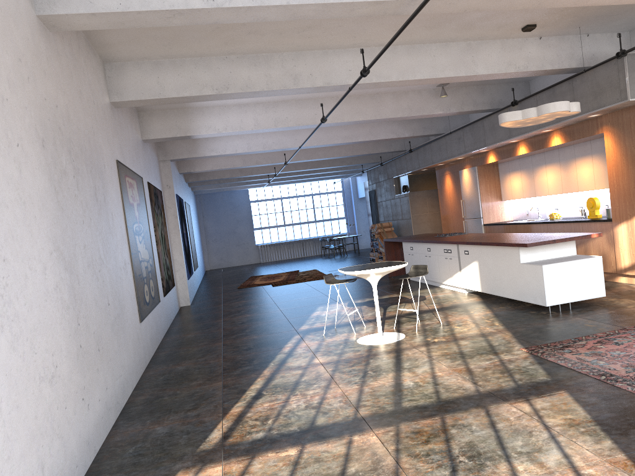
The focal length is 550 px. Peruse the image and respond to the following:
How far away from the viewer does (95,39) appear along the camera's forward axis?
20.6ft

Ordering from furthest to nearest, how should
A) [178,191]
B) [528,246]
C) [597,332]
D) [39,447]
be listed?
[178,191] > [528,246] > [597,332] > [39,447]

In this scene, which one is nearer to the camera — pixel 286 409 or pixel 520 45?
pixel 286 409

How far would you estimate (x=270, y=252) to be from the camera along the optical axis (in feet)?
86.1

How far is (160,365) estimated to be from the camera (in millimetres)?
7124

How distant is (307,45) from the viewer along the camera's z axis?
740 centimetres

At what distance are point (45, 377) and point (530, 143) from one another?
382 inches

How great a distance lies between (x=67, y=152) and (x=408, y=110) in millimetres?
7588

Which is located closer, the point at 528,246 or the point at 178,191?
the point at 528,246

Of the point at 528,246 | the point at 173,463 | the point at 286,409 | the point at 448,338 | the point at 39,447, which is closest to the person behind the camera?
the point at 39,447

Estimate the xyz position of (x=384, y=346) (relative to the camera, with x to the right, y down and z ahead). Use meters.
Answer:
(0.52, 1.17, 6.62)

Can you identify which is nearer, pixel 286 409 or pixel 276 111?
pixel 286 409

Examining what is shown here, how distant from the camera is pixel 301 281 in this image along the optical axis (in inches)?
604

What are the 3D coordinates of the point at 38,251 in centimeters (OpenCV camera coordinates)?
(-198, 1, 359)

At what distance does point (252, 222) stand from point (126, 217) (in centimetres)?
1924

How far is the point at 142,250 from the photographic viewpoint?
818 cm

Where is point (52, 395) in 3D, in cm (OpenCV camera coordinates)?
(-184, 93, 349)

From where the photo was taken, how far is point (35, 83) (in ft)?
13.3

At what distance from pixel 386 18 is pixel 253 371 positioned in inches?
178

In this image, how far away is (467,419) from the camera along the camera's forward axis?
4.07 meters

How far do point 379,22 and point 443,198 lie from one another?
350 inches

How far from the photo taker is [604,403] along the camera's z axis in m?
4.04

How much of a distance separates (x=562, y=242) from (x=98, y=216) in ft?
20.0
